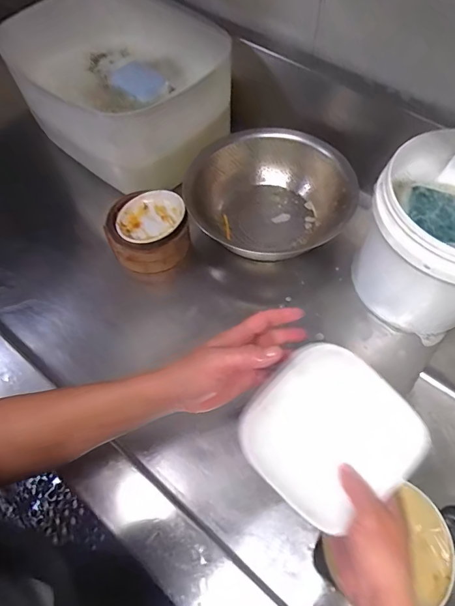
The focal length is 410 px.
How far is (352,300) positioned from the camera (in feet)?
2.147

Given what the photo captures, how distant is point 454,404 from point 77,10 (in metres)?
1.043

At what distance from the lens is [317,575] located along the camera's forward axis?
0.472 meters

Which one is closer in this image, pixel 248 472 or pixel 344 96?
pixel 248 472

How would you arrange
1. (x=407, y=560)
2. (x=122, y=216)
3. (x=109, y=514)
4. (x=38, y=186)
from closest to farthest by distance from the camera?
1. (x=407, y=560)
2. (x=109, y=514)
3. (x=122, y=216)
4. (x=38, y=186)

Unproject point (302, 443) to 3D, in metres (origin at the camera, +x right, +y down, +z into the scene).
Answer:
(0.077, 0.144, 0.418)

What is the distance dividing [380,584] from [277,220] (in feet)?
1.760

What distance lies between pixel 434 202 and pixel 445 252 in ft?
0.297

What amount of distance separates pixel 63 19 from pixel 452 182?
2.259 ft

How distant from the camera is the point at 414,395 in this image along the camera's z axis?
88.9 centimetres

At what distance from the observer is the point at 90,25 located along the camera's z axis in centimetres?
74.0

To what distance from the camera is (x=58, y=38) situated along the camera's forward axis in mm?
738

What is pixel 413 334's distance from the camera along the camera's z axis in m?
0.613

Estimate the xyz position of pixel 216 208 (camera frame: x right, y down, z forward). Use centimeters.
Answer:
(-2.0, -16.2, 69.9)

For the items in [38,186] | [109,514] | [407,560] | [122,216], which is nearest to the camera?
[407,560]

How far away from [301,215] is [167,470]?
47.2 centimetres

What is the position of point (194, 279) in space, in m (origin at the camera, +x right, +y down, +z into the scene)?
(-0.062, -0.045, 0.767)

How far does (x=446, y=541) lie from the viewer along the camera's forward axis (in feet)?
2.330

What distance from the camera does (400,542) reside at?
36.1cm

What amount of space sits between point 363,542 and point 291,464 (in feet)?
0.295

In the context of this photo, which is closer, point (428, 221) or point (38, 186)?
point (428, 221)

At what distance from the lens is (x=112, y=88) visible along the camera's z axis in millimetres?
749
